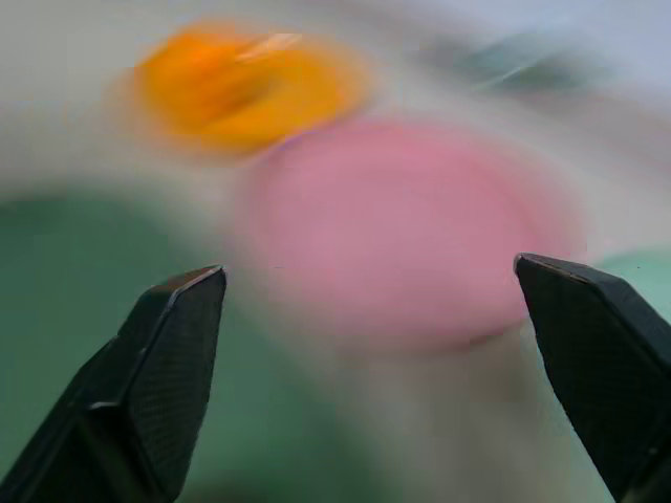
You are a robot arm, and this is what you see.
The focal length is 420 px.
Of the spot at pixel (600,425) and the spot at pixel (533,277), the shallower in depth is the spot at pixel (600,425).
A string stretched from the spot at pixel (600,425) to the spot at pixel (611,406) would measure 0.2 in.
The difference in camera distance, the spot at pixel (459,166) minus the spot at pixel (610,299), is 8.9 in.
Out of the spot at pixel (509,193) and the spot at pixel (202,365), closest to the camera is the spot at pixel (202,365).
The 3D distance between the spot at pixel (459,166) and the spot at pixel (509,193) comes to 1.6 in.
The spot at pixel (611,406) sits 2.7 in from the camera.
